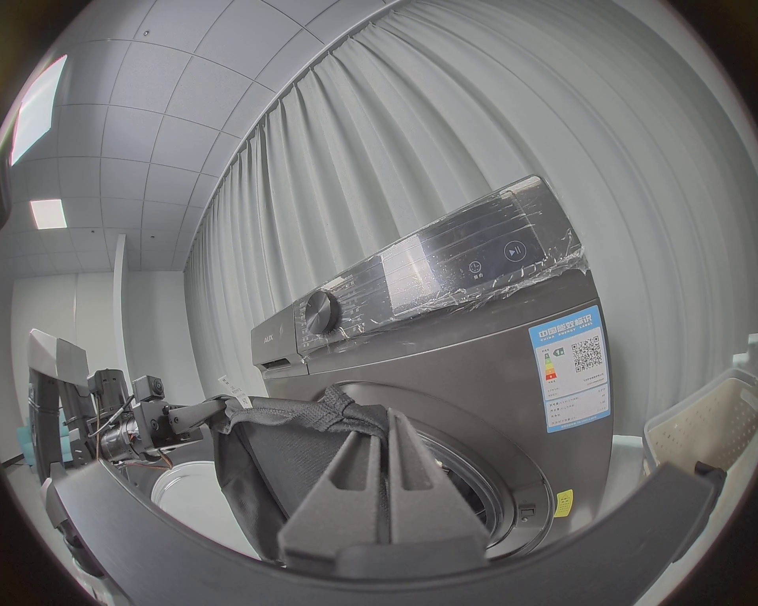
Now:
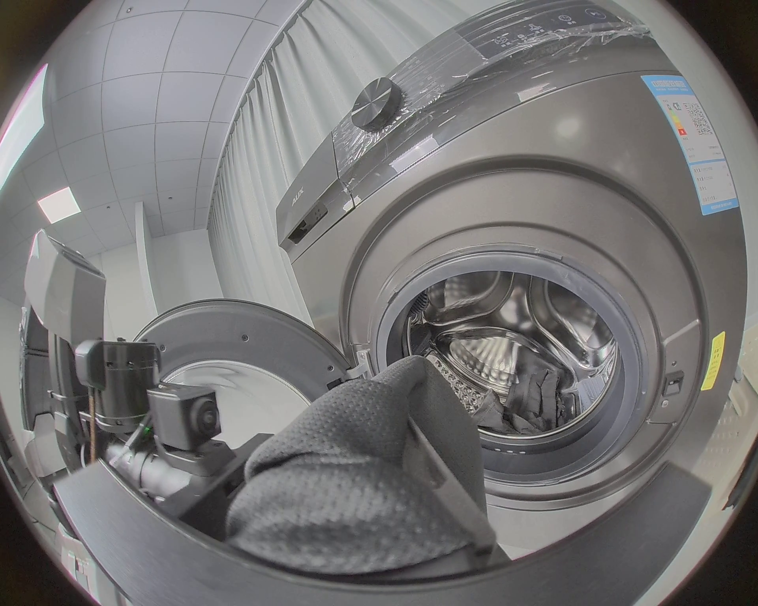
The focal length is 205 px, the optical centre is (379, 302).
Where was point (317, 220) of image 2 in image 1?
[282, 364]
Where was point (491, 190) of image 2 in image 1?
[390, 396]
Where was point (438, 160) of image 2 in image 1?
[358, 372]
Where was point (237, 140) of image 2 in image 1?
[224, 198]
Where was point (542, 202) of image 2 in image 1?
[419, 411]
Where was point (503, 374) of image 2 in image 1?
hidden
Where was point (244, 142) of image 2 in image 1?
[230, 203]
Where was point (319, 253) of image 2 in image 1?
[285, 387]
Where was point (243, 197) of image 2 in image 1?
[222, 257]
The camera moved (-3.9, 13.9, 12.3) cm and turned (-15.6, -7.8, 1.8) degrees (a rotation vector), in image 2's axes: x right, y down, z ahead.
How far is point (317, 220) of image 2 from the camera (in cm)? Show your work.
Match in image 1: (282, 364)
Lens distortion: too large to triangulate
Depth by eye ≈ 27.5 cm
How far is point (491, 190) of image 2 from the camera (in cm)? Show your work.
Match in image 1: (390, 396)
Lens distortion: too large to triangulate
Depth by eye ≈ 14.0 cm
